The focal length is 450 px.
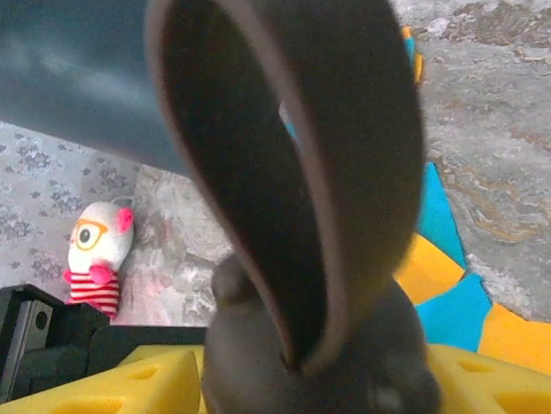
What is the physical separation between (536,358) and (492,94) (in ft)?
0.475

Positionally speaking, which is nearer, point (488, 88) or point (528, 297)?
point (528, 297)

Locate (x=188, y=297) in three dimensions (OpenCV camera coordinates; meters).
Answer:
(-0.098, 0.102, 0.516)

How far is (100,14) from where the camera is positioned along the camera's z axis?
36.4 cm

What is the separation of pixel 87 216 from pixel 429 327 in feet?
1.892

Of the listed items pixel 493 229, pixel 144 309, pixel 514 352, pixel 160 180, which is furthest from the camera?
pixel 160 180

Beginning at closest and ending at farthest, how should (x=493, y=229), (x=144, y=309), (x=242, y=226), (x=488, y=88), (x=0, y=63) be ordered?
(x=242, y=226), (x=493, y=229), (x=488, y=88), (x=0, y=63), (x=144, y=309)

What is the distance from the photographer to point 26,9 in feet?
1.124

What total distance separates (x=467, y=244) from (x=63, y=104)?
0.347 meters

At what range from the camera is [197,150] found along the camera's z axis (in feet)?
0.215

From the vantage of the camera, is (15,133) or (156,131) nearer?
(156,131)

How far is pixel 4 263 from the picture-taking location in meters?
0.716

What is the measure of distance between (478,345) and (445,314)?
0.025 m

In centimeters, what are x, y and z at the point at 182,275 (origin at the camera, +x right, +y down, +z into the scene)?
(-11.0, 8.2, 54.3)

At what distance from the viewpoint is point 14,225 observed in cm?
72.4

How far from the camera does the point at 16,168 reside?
0.728 metres

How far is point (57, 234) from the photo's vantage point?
758mm

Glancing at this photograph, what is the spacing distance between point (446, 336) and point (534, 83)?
145 millimetres

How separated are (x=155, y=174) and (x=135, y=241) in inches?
4.31

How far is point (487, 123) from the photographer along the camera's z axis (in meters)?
0.249

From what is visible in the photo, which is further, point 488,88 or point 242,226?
point 488,88

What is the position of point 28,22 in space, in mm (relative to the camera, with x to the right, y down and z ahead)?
(-188, -140, 346)

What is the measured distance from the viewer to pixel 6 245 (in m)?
0.718
